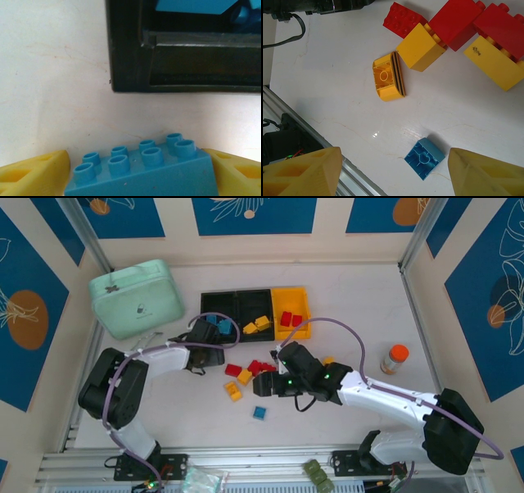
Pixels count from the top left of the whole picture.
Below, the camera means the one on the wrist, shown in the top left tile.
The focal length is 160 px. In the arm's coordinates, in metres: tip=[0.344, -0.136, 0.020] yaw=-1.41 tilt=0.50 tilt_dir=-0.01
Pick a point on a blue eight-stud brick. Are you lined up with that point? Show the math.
Blue eight-stud brick: pixel (163, 179)
Where the gripper would land: (133, 157)
Gap right in the image ≈ 0.009 m
Gap up in the image ≈ 0.001 m
Image right, in the arm's axes = (cos(yaw), sin(yaw)) = (cos(-1.41), sin(-1.41)) = (0.160, -0.987)
Image up, in the arm's axes = (-sin(yaw), cos(yaw)) = (0.987, 0.160)
Move = gap right × image right + gap up × image up = 0.009 × (0.160, -0.987) + 0.001 × (0.987, 0.160) = (0.002, -0.009) m
Target = tip + move = (0.344, -0.136) + (0.002, -0.009) = (0.346, -0.145) m
Distance to move = √(0.002² + (-0.009)²) = 0.009 m
Lined up (within 0.02 m)? 0.009 < 0.02, so yes
